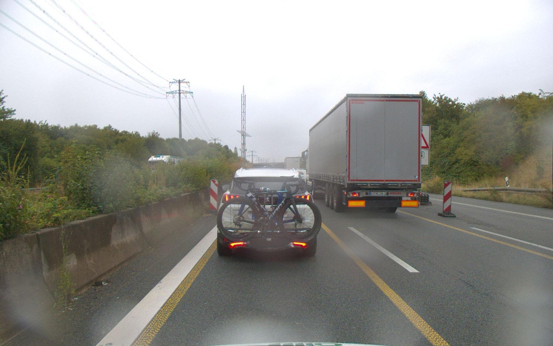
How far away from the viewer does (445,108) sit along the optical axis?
55.4m

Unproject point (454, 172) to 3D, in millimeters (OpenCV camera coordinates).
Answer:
(15605, 184, 41906)

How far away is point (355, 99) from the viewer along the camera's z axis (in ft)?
49.8

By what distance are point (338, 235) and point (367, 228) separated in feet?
5.23

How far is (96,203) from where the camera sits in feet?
25.4

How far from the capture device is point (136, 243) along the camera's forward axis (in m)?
8.46

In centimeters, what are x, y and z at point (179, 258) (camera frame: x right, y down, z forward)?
(-180, 149, 822)

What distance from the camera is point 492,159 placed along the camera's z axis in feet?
121

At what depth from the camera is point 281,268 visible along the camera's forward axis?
7128mm

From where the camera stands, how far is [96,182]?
7797 millimetres

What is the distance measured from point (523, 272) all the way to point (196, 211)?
10.3 meters

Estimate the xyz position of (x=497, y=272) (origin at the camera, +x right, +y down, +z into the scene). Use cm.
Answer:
(336, 151, 723)

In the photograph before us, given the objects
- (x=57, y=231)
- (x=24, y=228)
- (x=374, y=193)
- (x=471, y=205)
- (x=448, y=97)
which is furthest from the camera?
(x=448, y=97)

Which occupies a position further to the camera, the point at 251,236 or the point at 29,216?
the point at 251,236

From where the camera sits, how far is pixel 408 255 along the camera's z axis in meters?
8.67

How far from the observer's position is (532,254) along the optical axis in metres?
8.91

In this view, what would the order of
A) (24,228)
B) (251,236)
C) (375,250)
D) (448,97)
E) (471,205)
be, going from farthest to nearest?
(448,97) > (471,205) > (375,250) > (251,236) > (24,228)

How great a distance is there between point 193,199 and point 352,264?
8514mm

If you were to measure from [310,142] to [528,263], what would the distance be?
21.6 metres

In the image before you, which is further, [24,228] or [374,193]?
[374,193]

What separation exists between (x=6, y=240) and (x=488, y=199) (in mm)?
26406

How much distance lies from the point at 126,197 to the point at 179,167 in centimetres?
920

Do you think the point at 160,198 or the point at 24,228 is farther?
the point at 160,198
